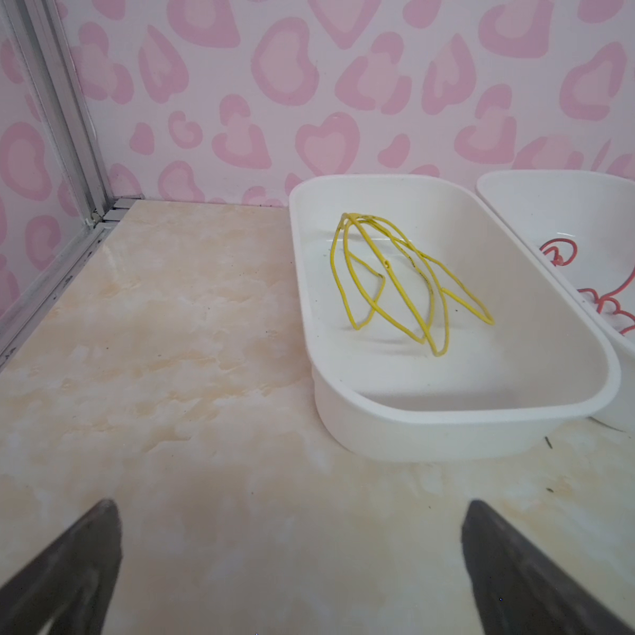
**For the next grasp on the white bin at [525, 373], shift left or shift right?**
Right

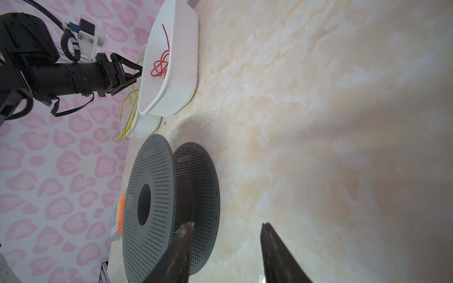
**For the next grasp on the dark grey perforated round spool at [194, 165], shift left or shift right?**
Left

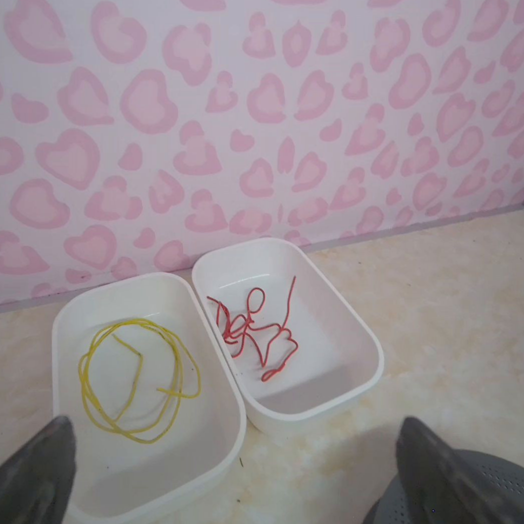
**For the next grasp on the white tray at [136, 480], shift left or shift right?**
Left

